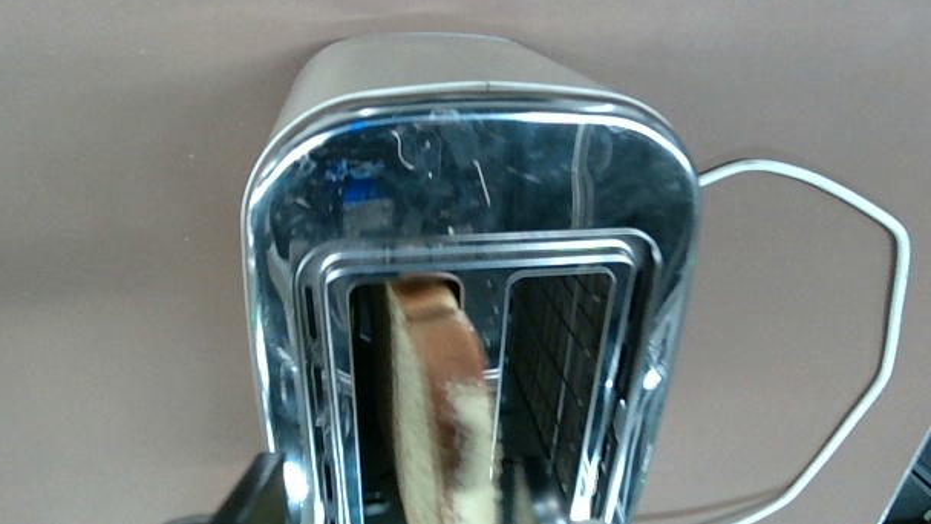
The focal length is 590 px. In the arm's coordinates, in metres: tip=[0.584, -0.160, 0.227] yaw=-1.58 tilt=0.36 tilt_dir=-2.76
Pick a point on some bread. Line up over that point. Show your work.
Bread: pixel (441, 435)
Going straight down, the gripper lands at: (394, 394)
Gap right in the picture ≈ 0.011 m
Gap up in the picture ≈ 0.006 m (measured in the arm's xy plane; from this camera angle, the point appears below the landing spot)
Picture right, in the arm's axes = (cos(yaw), sin(yaw)) = (cos(-1.58), sin(-1.58)) = (-0.009, -1.000)
Picture up, in the arm's axes = (-sin(yaw), cos(yaw)) = (1.000, -0.009)
Move = gap right × picture right + gap up × picture up = 0.011 × (-0.009, -1.000) + 0.006 × (1.000, -0.009) = (0.006, -0.011) m
New position = tip + move = (0.584, -0.160) + (0.006, -0.011) = (0.590, -0.171) m
Length of the move = √(0.006² + (-0.011)²) = 0.013 m
Lined up already (within 0.02 m)? 0.013 < 0.02, so yes
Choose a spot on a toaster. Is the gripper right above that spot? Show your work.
Toaster: pixel (473, 204)
Going straight down, the gripper lands at: (394, 394)
Gap right in the picture ≈ 0.026 m
Gap up in the picture ≈ 0.064 m
Picture right, in the arm's axes = (cos(yaw), sin(yaw)) = (cos(-1.58), sin(-1.58)) = (-0.009, -1.000)
Picture up, in the arm's axes = (-sin(yaw), cos(yaw)) = (1.000, -0.009)
Move = gap right × picture right + gap up × picture up = 0.026 × (-0.009, -1.000) + 0.064 × (1.000, -0.009) = (0.064, -0.027) m
New position = tip + move = (0.584, -0.160) + (0.064, -0.027) = (0.648, -0.187) m
Length of the move = √(0.064² + (-0.027)²) = 0.069 m
Lined up (within 0.02 m)? 0.069 ≥ 0.02, so no
